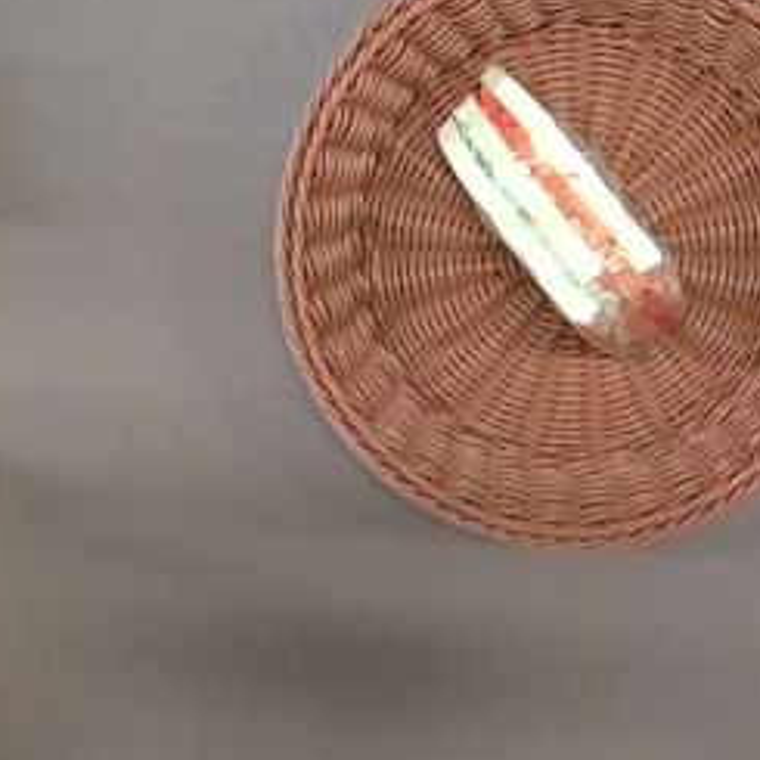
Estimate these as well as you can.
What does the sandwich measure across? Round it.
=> The true width of the sandwich is 2 inches.
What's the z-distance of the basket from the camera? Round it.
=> From the look of it, the basket is 25 inches from the camera.
